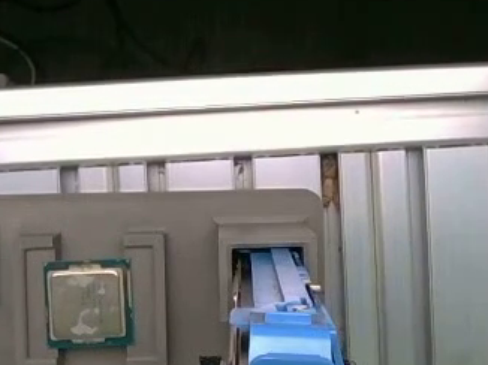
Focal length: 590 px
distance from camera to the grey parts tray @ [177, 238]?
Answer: I'd say 26.5 cm.
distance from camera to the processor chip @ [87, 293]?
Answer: I'd say 25.2 cm.
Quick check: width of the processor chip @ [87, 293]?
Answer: It measures about 3.5 cm.
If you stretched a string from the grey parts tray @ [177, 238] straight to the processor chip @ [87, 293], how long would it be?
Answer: About 4.5 cm.
